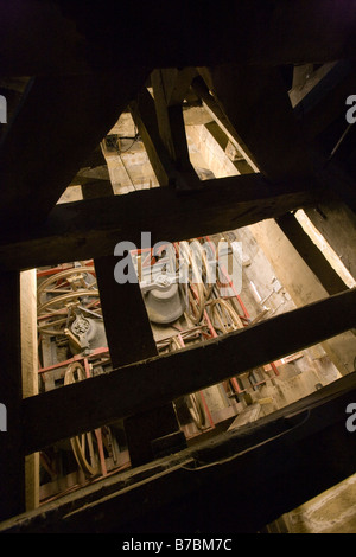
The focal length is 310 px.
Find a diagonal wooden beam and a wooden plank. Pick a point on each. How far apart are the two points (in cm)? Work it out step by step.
Diagonal wooden beam: at (173, 121), depth ≈ 298.6 cm
Wooden plank: at (129, 344), depth ≈ 281.1 cm
Gap across the image ≈ 211.8 cm
Depth gap = 298.6 - 281.1 = 17.5 cm
Total distance = sqrt(gap across the image^2 + depth gap^2) = sqrt(211.8^2 + 17.5^2) = 212.5 cm
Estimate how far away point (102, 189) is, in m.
3.88
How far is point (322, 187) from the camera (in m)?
3.00
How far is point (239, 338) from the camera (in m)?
2.52
